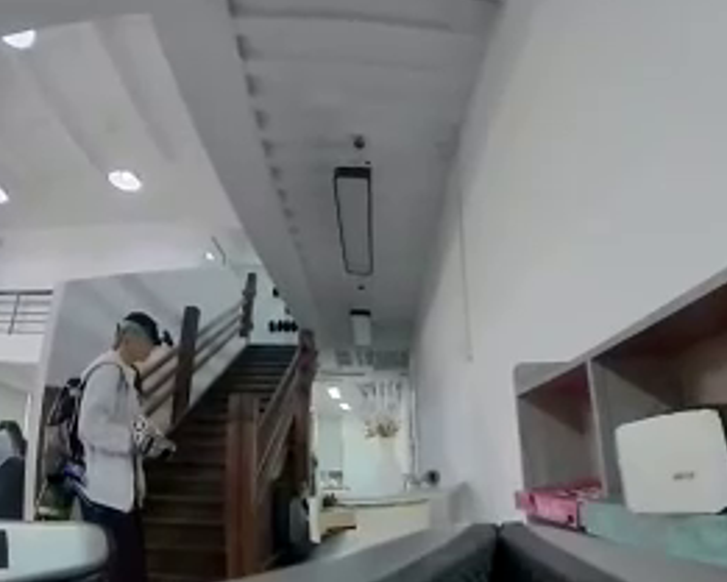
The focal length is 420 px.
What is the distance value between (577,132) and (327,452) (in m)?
5.511

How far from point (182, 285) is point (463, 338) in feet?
13.718

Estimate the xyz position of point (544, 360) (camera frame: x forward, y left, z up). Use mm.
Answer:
(924, -423, -166)

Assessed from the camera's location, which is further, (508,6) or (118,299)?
(118,299)

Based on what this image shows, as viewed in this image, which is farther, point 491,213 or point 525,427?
point 491,213

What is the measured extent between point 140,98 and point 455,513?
16.913 feet

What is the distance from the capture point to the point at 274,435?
3541mm

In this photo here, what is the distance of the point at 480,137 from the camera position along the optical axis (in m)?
1.729

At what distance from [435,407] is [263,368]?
3594 mm

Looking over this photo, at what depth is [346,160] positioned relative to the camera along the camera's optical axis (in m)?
2.599

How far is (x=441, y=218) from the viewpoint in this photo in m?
2.863

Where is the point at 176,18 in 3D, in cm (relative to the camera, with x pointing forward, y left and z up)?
(156.6, 79.0, 106.0)

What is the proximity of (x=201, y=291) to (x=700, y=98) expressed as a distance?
6027 mm

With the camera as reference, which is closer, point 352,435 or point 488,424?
point 488,424

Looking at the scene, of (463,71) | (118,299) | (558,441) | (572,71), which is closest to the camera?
(558,441)

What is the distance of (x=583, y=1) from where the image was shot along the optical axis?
0.744m

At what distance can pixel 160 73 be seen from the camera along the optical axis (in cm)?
425.9

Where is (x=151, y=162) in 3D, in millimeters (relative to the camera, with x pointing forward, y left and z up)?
(5638, 2866, 1682)

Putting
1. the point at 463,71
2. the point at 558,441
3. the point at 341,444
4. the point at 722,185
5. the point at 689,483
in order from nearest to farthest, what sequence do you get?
the point at 689,483, the point at 722,185, the point at 558,441, the point at 463,71, the point at 341,444

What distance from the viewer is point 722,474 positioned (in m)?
0.191

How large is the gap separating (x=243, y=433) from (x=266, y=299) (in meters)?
5.389

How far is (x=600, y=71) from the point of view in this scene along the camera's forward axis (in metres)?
0.675

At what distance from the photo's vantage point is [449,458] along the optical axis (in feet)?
7.495
